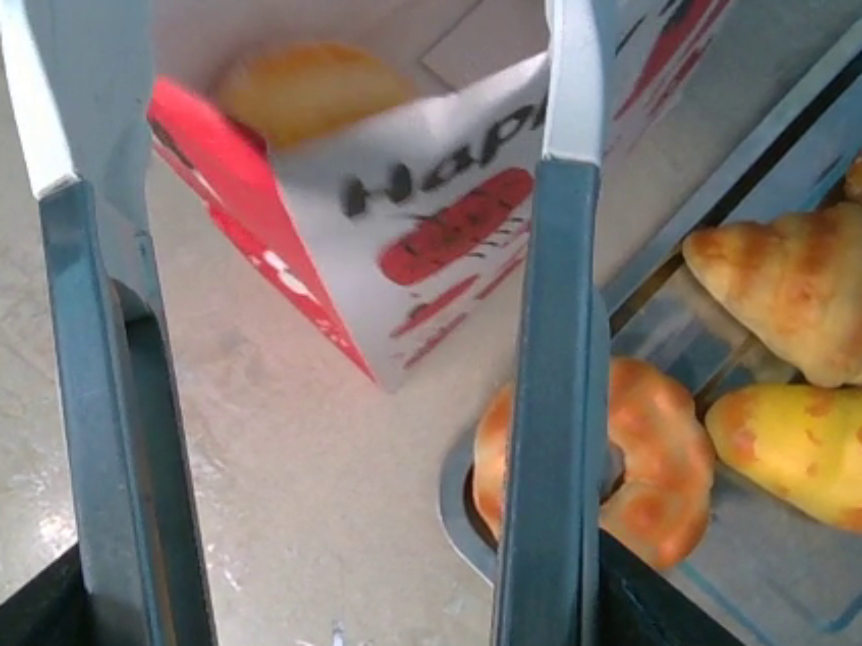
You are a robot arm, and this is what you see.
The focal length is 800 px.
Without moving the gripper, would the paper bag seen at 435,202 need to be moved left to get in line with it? yes
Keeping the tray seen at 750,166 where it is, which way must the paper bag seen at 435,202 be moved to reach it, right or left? right
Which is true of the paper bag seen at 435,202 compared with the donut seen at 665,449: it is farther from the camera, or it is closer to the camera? closer
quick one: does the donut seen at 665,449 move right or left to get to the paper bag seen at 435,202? left
